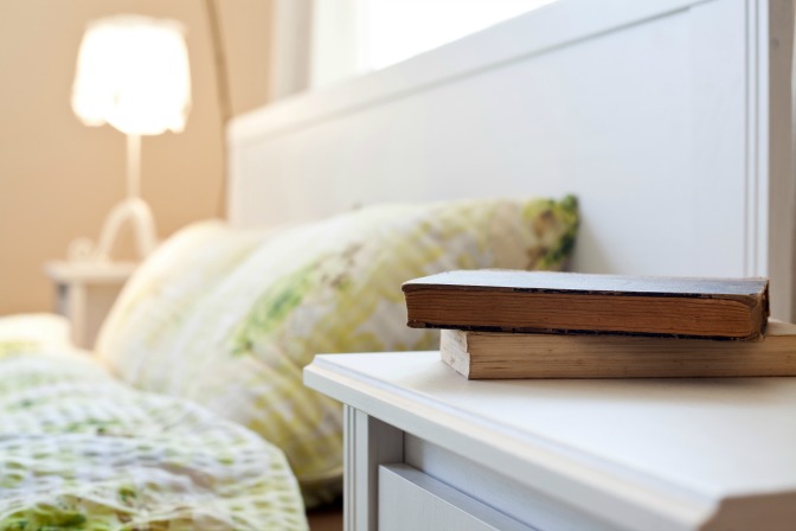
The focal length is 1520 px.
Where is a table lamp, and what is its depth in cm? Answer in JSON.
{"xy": [132, 106], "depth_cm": 279.2}
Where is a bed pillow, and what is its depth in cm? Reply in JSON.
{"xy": [323, 311], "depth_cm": 175.3}
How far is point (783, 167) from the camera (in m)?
1.629
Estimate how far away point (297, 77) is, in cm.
270.2
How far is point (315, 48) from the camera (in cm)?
270.6
